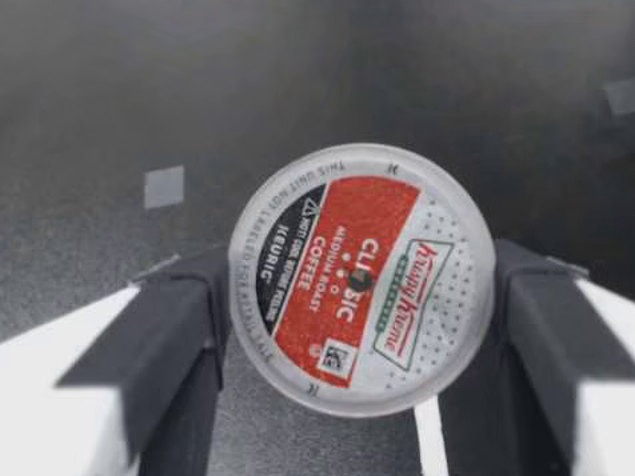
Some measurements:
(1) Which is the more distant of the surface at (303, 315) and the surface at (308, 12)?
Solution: the surface at (308, 12)
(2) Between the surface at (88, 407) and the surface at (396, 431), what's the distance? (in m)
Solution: 0.250 m
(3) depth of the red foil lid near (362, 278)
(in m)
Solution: 0.120 m
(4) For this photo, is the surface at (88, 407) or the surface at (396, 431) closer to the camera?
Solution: the surface at (88, 407)
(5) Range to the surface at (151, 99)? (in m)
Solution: 0.431 m
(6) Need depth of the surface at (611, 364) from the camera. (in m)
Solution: 0.073 m
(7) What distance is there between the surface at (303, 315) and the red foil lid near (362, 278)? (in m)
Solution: 0.010 m
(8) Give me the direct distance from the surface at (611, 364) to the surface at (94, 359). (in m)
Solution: 0.046 m
